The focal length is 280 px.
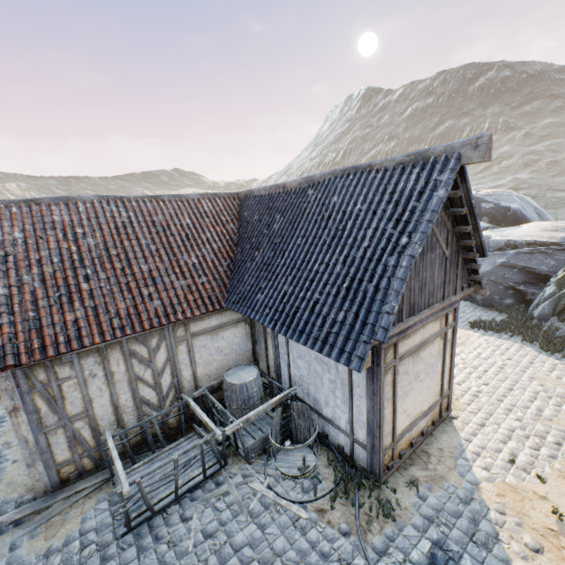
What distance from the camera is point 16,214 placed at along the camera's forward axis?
670cm

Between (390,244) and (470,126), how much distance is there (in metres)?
90.7

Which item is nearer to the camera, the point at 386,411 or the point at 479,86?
the point at 386,411

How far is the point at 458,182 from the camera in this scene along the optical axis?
5.02m

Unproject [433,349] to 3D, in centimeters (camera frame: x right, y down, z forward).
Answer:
(323, 143, 606)

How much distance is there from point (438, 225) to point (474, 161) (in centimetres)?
132

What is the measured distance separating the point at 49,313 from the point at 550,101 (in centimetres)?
10159

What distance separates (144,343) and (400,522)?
600 centimetres

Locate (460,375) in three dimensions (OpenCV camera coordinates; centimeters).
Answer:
(542, 284, 861)

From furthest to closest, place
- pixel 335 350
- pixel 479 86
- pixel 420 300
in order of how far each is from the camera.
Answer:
pixel 479 86 → pixel 420 300 → pixel 335 350

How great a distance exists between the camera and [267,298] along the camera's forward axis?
20.4 ft

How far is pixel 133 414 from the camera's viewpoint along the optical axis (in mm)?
6504

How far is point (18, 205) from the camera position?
270 inches

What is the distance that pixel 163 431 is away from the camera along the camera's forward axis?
23.0ft

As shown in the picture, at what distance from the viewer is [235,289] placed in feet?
24.2

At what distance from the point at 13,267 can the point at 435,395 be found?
969cm

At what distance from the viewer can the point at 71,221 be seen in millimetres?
7156

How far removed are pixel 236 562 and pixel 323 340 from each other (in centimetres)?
371

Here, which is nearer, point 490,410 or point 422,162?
point 422,162

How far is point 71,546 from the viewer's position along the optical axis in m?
4.82

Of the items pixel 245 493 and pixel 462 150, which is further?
pixel 245 493

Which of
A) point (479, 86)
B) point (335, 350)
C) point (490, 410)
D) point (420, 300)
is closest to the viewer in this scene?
point (335, 350)

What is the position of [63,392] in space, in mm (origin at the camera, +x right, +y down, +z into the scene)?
(-4365, 2187, 5621)
